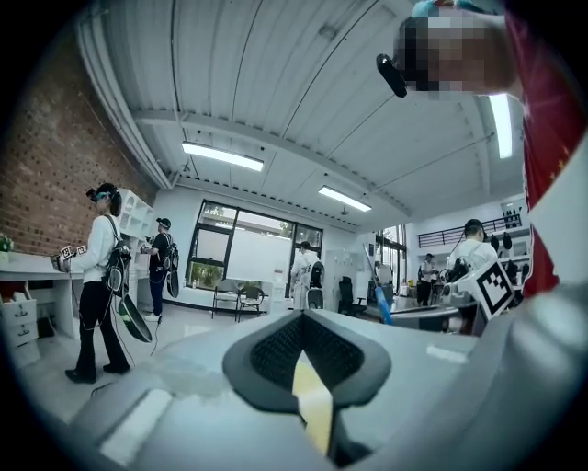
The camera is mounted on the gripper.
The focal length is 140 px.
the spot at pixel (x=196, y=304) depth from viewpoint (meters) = 2.5
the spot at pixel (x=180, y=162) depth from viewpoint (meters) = 2.1
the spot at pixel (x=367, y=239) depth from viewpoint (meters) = 4.8
